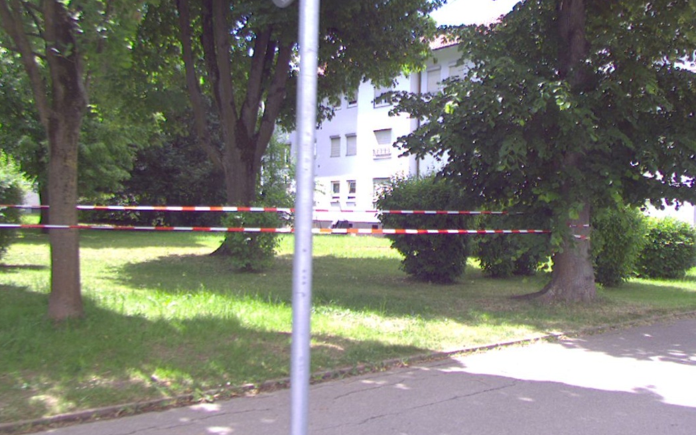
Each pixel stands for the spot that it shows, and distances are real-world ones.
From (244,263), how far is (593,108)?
8040 millimetres

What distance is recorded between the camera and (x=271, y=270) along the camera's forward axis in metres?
14.8

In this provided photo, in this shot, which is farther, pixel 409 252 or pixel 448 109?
pixel 409 252

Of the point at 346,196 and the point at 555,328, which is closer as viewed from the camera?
the point at 555,328

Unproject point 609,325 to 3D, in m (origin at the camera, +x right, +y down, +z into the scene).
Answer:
(3.46, 1.38, 8.61)

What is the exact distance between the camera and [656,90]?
32.2 feet

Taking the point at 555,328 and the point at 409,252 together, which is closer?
the point at 555,328

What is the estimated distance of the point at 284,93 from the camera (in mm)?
16770

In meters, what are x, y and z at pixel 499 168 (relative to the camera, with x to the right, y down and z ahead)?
(2.52, -0.77, 10.86)

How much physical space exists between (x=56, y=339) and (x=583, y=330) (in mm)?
6017

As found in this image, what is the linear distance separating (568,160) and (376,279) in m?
4.78

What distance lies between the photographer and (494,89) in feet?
32.1

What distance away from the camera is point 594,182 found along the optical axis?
10023 millimetres

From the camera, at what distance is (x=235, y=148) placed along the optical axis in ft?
53.7

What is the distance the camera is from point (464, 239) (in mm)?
14042

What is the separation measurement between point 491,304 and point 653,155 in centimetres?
320

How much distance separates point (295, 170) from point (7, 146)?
1561 centimetres

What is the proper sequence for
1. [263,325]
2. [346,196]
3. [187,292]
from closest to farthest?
[263,325], [187,292], [346,196]

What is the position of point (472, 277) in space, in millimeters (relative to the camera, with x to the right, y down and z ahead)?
(2958, 1364, 15542)

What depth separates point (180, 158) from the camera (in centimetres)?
3199

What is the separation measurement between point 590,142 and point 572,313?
2.38 meters

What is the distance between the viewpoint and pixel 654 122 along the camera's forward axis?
397 inches

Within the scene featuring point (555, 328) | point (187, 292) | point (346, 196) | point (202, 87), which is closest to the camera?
point (555, 328)
